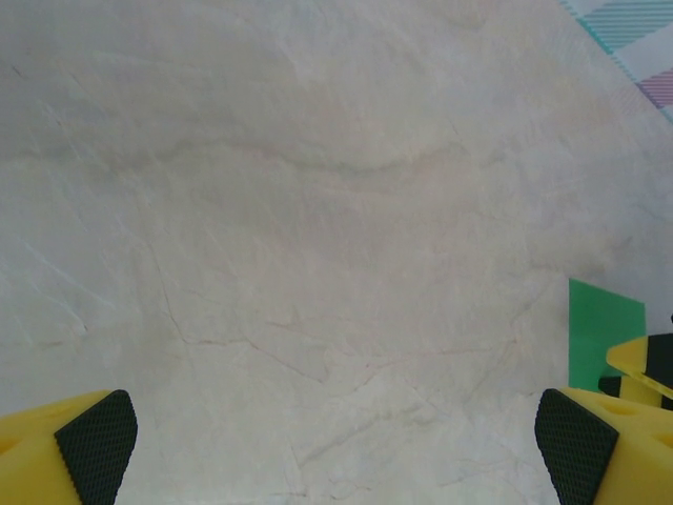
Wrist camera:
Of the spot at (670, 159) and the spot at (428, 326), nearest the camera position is the spot at (428, 326).
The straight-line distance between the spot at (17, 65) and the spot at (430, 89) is 288 millimeters.
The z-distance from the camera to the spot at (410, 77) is 341 millimeters.
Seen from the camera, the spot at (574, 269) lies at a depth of 454 millimeters.
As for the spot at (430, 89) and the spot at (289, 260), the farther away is the spot at (430, 89).
